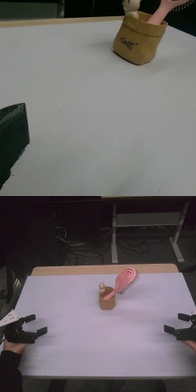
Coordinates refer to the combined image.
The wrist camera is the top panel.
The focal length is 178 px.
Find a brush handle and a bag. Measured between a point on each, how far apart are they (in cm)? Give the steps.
Brush handle: at (164, 9), depth ≈ 31.9 cm
Bag: at (139, 42), depth ≈ 30.7 cm
Offset in the image plane ≈ 8.0 cm
Depth offset = 31.9 − 30.7 = 1.2 cm
Total distance = √(offset in the image plane² + depth offset²) = √(8.0² + 1.2²) = 8.1 cm
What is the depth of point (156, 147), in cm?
19.0
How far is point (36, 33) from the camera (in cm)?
36.1
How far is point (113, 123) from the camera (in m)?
0.20
